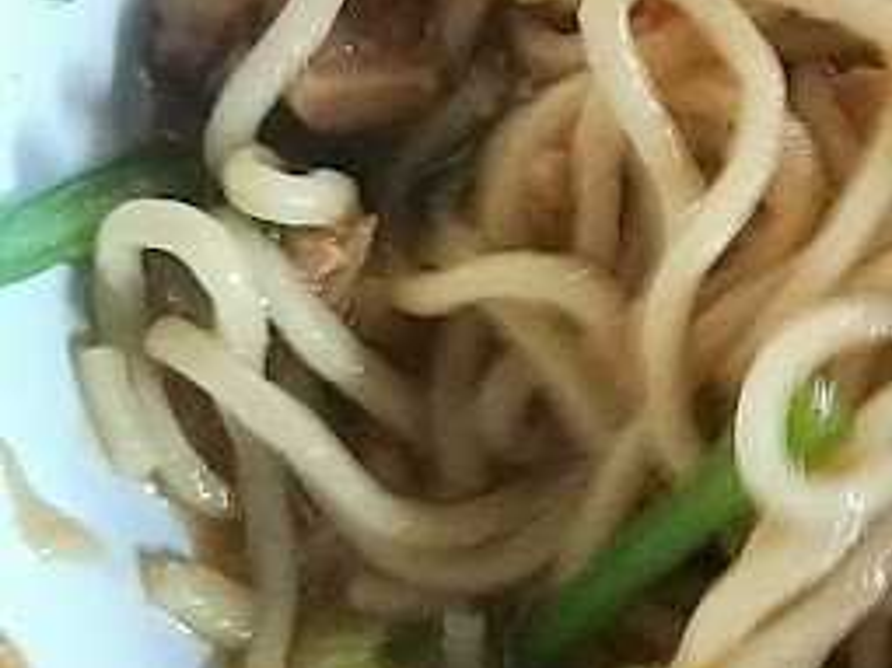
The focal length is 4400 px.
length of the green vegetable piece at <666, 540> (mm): 30
